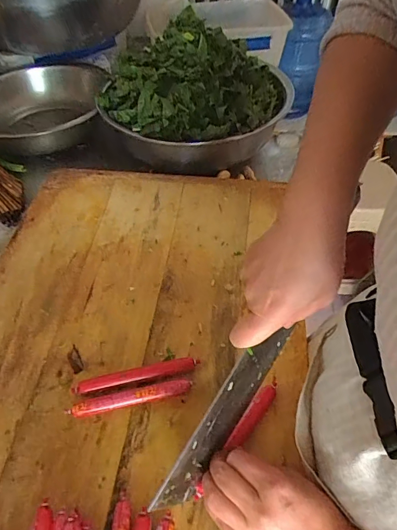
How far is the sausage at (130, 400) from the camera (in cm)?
43.7
